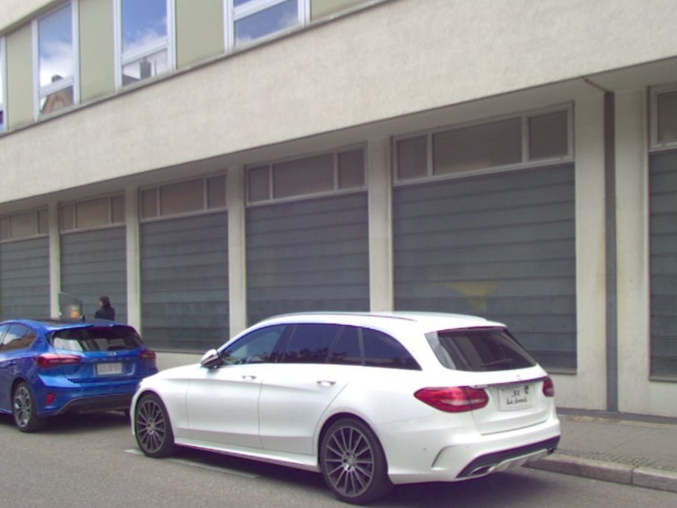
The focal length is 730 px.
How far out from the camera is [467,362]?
5197 millimetres

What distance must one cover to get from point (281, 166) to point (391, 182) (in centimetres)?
287

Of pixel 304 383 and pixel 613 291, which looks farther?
pixel 613 291

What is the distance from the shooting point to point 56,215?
1789 centimetres

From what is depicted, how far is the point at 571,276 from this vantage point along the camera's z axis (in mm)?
9382

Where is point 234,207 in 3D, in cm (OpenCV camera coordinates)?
(-190, -81, 1356)

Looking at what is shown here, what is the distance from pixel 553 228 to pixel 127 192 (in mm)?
9744

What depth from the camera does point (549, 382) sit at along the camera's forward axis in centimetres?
578

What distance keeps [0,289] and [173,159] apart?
31.2ft

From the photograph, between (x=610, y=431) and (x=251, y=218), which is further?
(x=251, y=218)

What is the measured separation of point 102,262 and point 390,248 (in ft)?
27.2

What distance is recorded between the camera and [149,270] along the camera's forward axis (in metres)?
15.4

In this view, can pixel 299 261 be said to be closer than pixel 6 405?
No

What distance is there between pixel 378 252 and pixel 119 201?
7.43m

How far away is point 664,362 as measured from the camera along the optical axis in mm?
8566

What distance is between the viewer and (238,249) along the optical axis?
13.5 metres

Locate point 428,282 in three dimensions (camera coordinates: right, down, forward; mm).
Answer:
(1338, 413, 10838)

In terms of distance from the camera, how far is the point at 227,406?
6.53 m

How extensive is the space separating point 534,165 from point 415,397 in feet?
17.7

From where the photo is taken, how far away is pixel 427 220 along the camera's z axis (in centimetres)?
1082

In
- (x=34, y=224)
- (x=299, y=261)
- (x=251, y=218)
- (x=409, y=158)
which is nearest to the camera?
(x=409, y=158)

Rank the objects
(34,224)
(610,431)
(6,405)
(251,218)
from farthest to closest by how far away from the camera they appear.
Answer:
(34,224)
(251,218)
(6,405)
(610,431)

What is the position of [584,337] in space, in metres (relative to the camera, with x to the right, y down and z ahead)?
(3.09, 1.01, 9.09)
